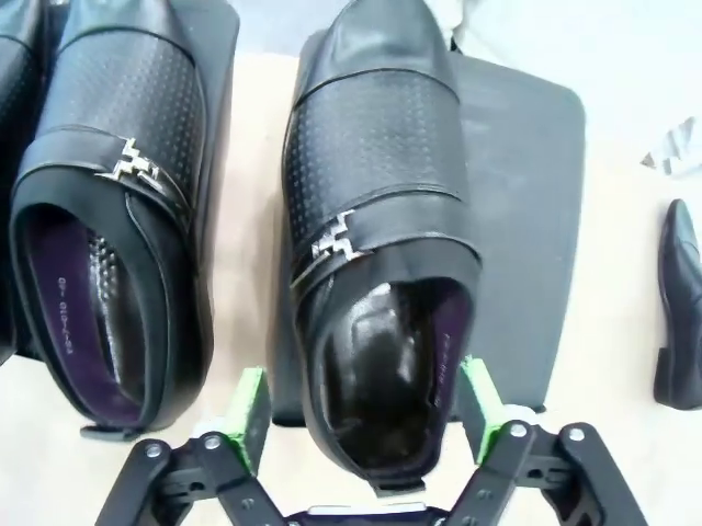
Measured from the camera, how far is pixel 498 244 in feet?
0.831

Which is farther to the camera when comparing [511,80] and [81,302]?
[511,80]

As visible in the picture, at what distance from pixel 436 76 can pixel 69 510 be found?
0.450 m

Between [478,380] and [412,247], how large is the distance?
0.176 ft

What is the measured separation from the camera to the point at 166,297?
15.6 centimetres

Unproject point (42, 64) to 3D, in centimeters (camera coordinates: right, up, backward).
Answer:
(-19.4, 12.8, -17.0)

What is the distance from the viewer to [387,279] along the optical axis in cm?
14.3

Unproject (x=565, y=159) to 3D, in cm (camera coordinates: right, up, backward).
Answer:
(15.5, 7.8, -25.0)

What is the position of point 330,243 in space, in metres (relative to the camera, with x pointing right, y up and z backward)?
(-0.008, 0.009, -0.154)

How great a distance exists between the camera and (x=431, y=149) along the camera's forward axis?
0.545 feet

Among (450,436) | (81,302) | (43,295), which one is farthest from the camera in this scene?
(450,436)

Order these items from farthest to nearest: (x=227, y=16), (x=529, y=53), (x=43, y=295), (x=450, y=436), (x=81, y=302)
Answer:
(x=529, y=53), (x=450, y=436), (x=227, y=16), (x=81, y=302), (x=43, y=295)

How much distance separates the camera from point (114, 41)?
0.153m

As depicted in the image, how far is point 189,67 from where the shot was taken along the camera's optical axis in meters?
0.182

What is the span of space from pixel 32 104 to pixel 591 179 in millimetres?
515

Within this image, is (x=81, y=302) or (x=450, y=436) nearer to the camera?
(x=81, y=302)

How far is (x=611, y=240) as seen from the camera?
38.1 cm

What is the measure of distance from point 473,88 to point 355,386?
197 millimetres

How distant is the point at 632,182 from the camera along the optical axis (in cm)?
39.8

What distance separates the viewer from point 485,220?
0.249 metres

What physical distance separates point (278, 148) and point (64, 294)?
0.210 meters

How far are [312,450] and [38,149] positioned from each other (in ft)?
0.938

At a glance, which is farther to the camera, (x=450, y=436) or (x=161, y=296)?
(x=450, y=436)
